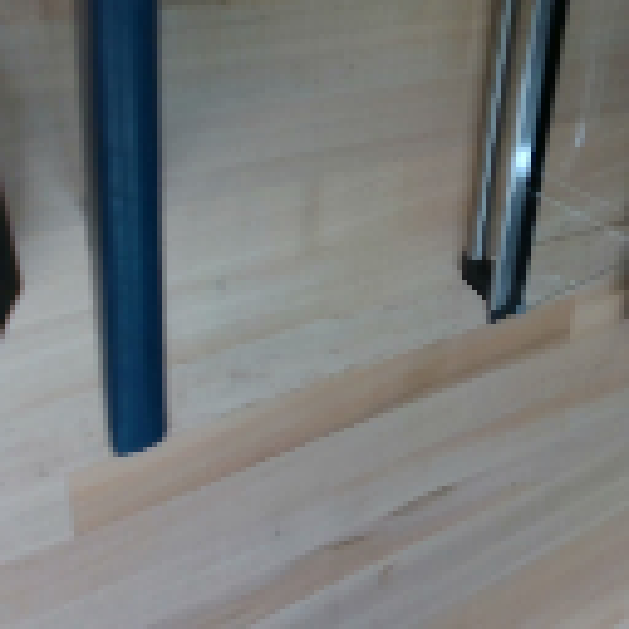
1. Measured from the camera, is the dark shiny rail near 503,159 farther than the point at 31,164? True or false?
True
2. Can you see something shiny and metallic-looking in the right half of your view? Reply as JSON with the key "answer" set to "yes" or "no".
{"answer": "yes"}
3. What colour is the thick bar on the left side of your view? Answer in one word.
Blue
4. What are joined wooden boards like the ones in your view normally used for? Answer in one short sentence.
They are normally used to make floors or tabletops.
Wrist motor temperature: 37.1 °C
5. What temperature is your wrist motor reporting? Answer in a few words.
37.1 °C
